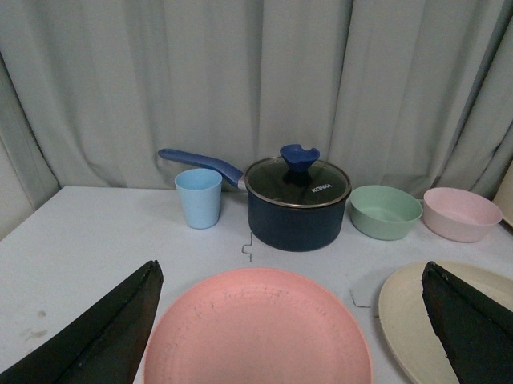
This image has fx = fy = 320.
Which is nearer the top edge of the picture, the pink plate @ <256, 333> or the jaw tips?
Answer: the jaw tips
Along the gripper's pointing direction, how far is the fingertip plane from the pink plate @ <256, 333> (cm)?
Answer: 16.6 centimeters
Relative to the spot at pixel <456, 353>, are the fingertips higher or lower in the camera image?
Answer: higher
